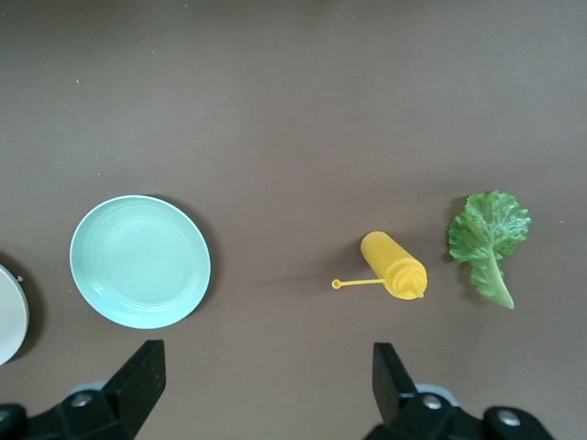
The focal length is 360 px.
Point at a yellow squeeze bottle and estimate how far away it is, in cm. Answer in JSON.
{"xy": [400, 272], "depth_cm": 38.4}
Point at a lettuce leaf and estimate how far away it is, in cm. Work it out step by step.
Pixel: (486, 233)
Opposite edges: (477, 289), (496, 190)
Apparent size = √((496 − 477)² + (289 − 190)²) = 101 px
Actual size ≈ 14.7 cm
Depth = focal length × actual size / apparent size = 360 × 14.7 / 101 = 52.4 cm
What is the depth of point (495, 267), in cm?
50.6
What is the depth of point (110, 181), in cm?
50.3
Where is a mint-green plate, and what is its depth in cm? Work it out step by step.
Pixel: (139, 256)
Opposite edges: (76, 230), (204, 293)
Apparent size = √((204 − 76)² + (293 − 230)²) = 143 px
Actual size ≈ 19.8 cm
Depth = focal length × actual size / apparent size = 360 × 19.8 / 143 = 49.8 cm
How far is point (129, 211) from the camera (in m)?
0.500
